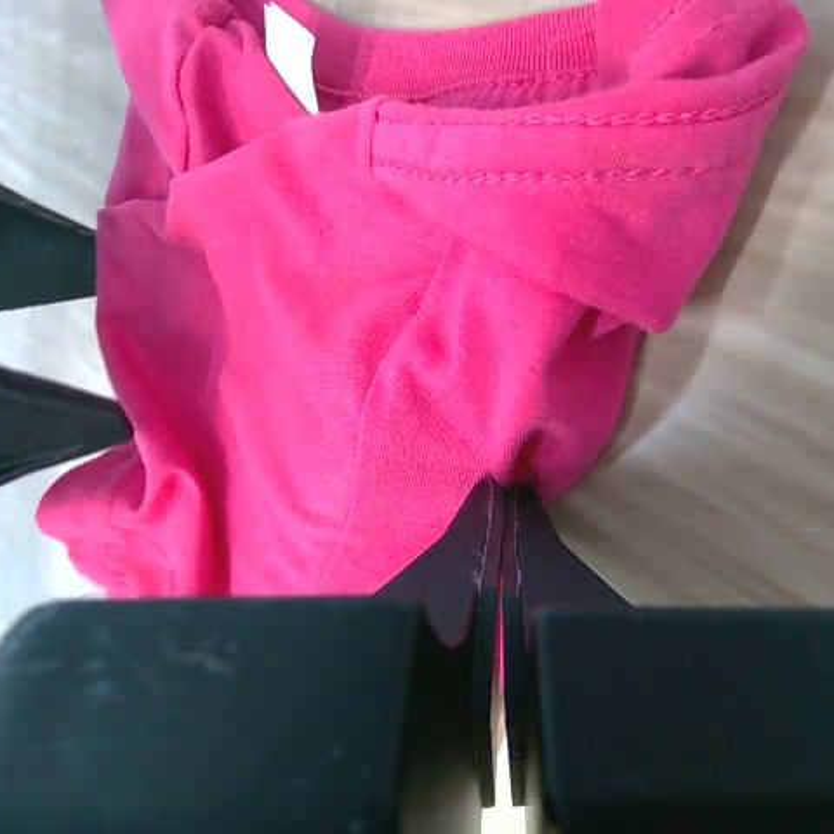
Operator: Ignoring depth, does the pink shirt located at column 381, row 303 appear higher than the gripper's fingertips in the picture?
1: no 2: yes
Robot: 2
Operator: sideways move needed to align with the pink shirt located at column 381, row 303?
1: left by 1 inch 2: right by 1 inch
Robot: 1
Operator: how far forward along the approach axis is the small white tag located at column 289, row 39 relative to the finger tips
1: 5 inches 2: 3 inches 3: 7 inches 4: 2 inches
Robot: 2
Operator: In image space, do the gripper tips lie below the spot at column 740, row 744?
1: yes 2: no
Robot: 2
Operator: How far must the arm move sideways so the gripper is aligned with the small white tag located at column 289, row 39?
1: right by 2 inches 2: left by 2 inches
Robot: 2
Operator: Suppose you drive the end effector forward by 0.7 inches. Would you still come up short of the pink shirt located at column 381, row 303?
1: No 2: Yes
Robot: 2
